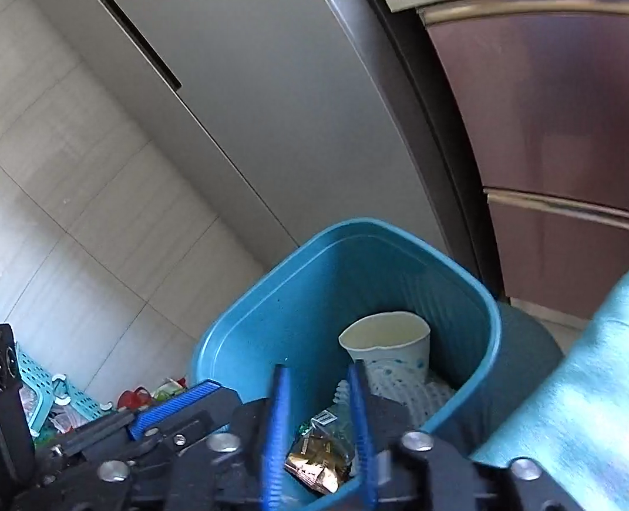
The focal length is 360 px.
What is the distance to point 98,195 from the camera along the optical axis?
3.382 ft

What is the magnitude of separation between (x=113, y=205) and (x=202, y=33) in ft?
2.50

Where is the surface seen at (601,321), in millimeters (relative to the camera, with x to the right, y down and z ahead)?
(100, 20, 94)

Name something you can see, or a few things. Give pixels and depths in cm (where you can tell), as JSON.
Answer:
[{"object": "gold foil wrapper", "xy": [320, 461]}, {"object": "foam net", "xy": [406, 390]}, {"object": "greenish packet", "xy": [332, 423], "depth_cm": 33.6}, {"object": "paper cup", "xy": [388, 340], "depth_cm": 32.2}]

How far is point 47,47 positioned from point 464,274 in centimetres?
131.9

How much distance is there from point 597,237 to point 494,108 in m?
0.27

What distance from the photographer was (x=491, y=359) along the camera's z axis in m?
0.16

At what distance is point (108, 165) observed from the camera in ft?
3.39

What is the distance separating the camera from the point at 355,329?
0.34 metres

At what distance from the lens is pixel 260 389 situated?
0.32 meters

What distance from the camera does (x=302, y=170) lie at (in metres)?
0.71

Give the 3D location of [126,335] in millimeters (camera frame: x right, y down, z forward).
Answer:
(-688, 281, 1168)

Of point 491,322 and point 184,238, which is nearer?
point 491,322

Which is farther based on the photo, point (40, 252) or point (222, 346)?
point (40, 252)

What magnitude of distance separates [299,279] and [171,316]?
3.683 ft

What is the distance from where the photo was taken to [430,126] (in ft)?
1.72

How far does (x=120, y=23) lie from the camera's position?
2.002 ft

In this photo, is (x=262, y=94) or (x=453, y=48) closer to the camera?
(x=453, y=48)
